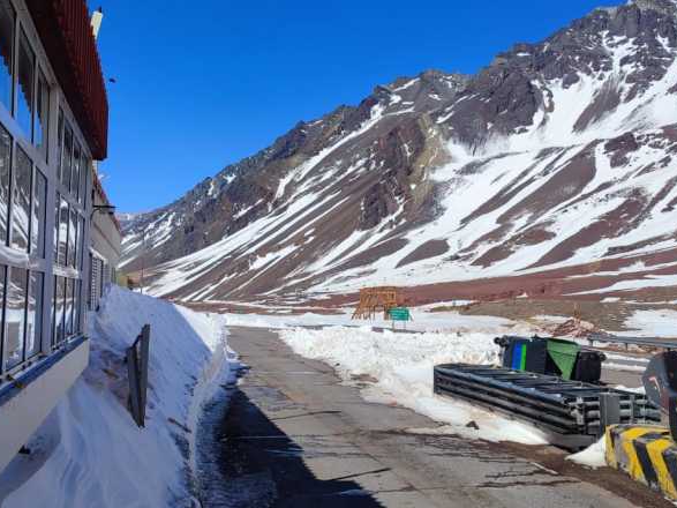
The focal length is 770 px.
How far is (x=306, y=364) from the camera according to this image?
69.2 feet

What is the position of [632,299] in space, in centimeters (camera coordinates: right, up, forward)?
(2233, -346, 5851)

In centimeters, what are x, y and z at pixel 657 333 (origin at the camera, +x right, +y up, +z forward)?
(1488, -368, 3588)

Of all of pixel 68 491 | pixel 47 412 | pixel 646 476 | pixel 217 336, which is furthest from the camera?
pixel 217 336

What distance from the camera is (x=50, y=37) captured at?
5.63m

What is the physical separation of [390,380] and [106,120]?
27.4 ft

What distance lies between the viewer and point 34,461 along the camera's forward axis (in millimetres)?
4855

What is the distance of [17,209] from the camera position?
4996 millimetres

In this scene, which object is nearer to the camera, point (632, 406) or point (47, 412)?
point (47, 412)

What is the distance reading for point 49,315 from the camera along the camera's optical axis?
21.5 feet

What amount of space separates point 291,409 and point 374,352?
8862 millimetres

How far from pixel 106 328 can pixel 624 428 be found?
8.18m

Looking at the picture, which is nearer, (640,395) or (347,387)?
(640,395)

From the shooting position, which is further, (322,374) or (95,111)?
(322,374)

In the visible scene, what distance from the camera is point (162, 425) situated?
8.83 m

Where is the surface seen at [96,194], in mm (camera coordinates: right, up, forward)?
(-5439, 1332, 17349)

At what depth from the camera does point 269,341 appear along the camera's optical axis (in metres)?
31.2

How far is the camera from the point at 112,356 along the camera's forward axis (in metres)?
10.7

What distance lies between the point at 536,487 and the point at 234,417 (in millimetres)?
5499

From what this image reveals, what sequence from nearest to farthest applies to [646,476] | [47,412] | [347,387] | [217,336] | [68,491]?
[68,491], [47,412], [646,476], [347,387], [217,336]

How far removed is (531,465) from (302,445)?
9.32 feet

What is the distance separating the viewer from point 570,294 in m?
70.1

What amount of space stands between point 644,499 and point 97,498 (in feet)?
15.9
